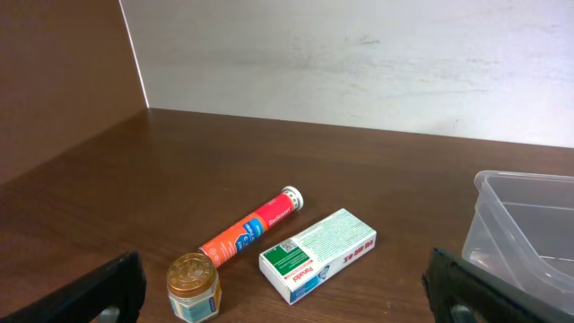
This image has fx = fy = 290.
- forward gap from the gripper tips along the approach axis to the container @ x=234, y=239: 17 centimeters
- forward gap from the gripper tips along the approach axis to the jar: 9 centimeters
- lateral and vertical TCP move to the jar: 7 centimeters left, then 12 centimeters down
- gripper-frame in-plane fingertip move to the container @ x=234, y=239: 6 centimeters left, then 14 centimeters down
